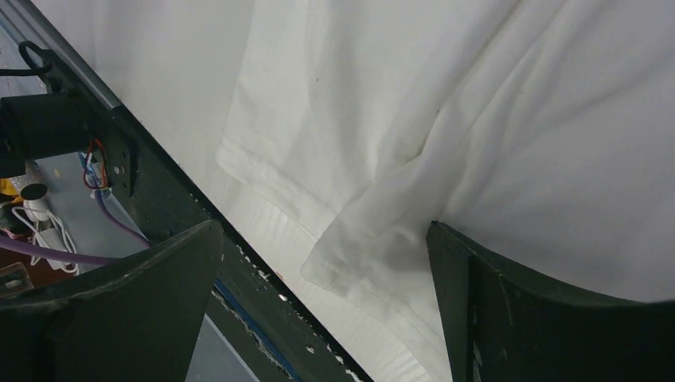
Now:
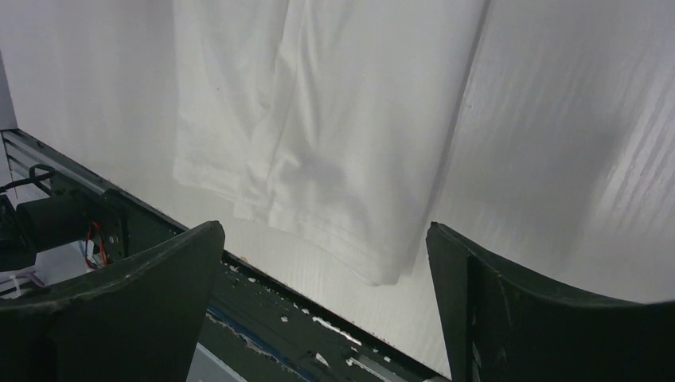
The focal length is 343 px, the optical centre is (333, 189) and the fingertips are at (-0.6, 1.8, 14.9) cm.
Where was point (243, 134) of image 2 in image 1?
[338, 157]
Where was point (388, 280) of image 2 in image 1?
out of view
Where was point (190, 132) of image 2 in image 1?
[253, 111]
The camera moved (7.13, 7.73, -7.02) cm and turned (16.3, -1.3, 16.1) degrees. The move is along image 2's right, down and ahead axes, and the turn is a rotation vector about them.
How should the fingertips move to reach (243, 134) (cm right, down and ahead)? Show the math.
Same point in image 1: (338, 157)
Lens distortion: small
With the camera's turn undone = (338, 157) rotated by (-16.3, 1.3, -16.1) degrees = (350, 253)
Shift in y = 253 - 134 = 119 px
Pixels from centre = 253 - 189 = 64 px
Depth = (focal length · move down - pixels from centre · move ahead) / shift = (343 · 7.73 - 64 · (-7.02)) / 119 = (2651.39 - (-449.28)) / 119 = 3100.67 / 119 = 26.1 cm
Right of the camera = (x - centre x) · depth / focal length = (243 - 333) · 26.1 / 343 = -6.8 cm
Down from the camera = (y - centre y) · depth / focal length = (134 - 189) · 26.1 / 343 = -4.2 cm
From the fingertips = (right, down, depth) - fingertips = (-6.8, -4.2, 26.1) - (-0.6, 1.8, 14.9) = (-6.2, -6.0, 11.2) cm
Would closing now pinch that exact spot? no
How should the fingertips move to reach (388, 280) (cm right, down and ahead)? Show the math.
Same point in image 1: out of view, so can't triangulate
Depth by eye ≈ 20.4 cm
Right of the camera = (x - centre x) · depth / focal length = (388 - 333) · 20.4 / 343 = 3.3 cm
Down from the camera = (y - centre y) · depth / focal length = (280 - 189) · 20.4 / 343 = 5.4 cm
From the fingertips = (right, down, depth) - fingertips = (3.3, 5.4, 20.4) - (-0.6, 1.8, 14.9) = (3.9, 3.6, 5.5) cm
Would closing now pinch that exact spot? no
